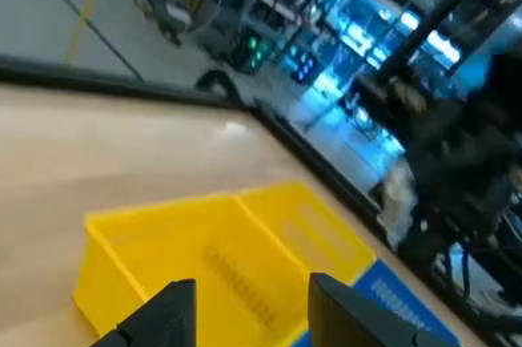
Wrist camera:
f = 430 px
Prompt: Advance the TCP 50 cm along its approach direction: would it remain short of the yellow tray near [181, 254]? Return a boolean.
Response: False

Prompt: Do we move right or left to line up with the yellow tray near [181, 254]?
Response: Left.

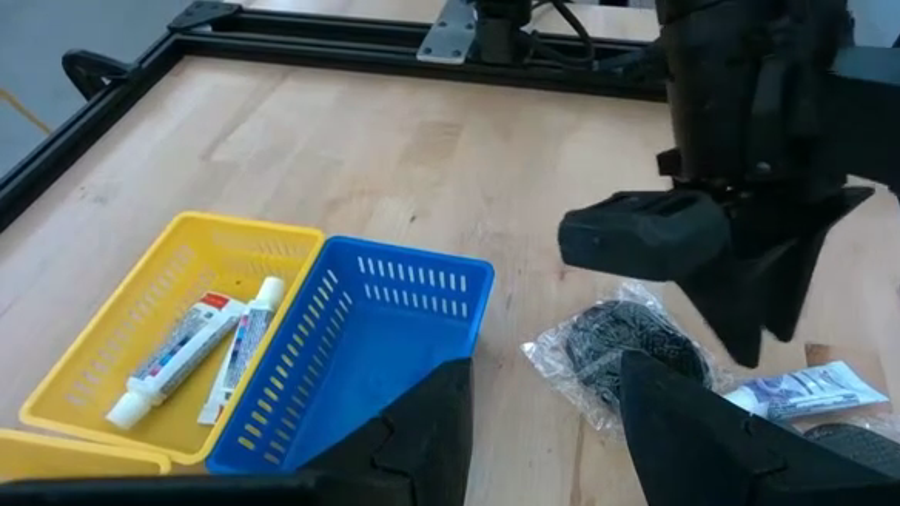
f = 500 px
Prompt: Advance the TCP 30 cm along its approach direction: would it remain short of the yellow tray near [141, 300]? Return a boolean.
Response: False

Prompt: Do we move right or left to line up with the blue tray near [372, 346]?
Response: Left.

